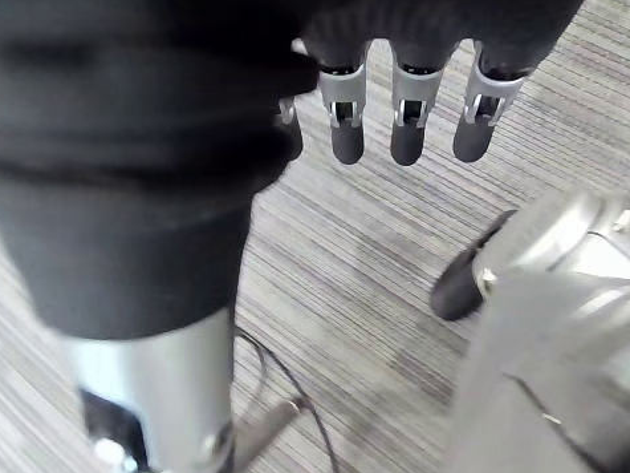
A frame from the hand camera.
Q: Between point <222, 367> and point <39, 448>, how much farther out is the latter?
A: About 74cm further away.
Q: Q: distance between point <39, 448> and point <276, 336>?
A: They're about 59cm apart.
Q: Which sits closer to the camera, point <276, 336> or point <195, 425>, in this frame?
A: Point <195, 425> is closest.
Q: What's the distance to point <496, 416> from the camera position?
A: Estimated at 17cm.
